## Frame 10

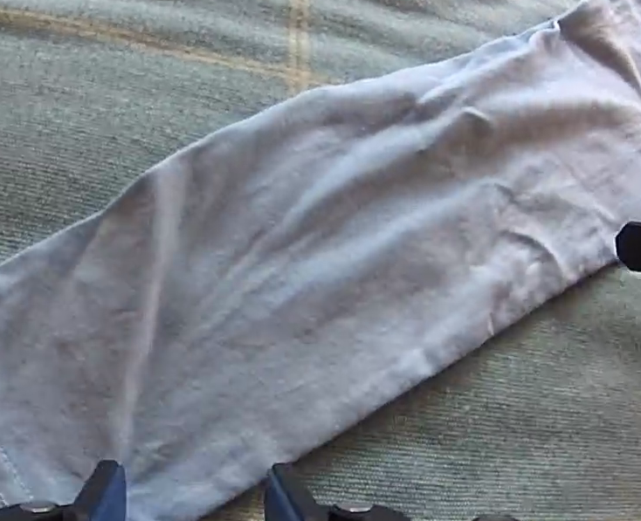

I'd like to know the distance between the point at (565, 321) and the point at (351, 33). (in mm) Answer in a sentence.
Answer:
I get 136 millimetres.
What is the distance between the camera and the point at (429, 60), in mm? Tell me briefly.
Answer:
Looks like 258 millimetres.
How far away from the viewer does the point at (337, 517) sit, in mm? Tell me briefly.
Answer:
Somewhere near 106 millimetres.
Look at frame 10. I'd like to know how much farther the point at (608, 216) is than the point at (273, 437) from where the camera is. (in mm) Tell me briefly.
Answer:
85 millimetres behind.
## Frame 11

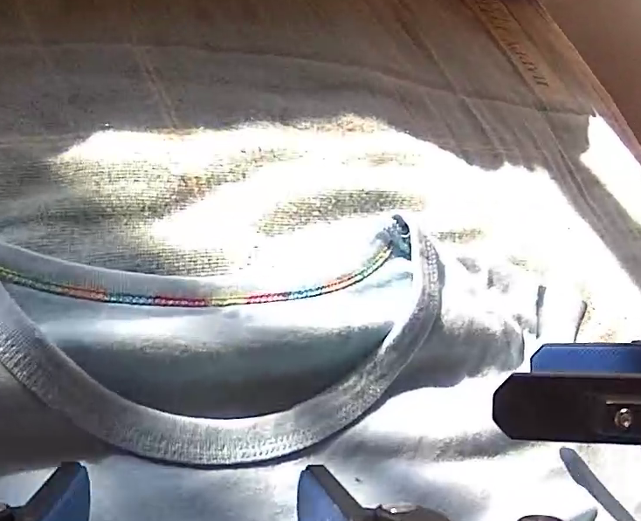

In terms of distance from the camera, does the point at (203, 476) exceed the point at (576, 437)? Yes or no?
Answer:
yes
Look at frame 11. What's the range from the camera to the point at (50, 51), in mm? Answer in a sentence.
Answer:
The point at (50, 51) sits about 254 millimetres away.
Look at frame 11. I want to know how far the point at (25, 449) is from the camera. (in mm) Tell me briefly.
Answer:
165 millimetres or so.
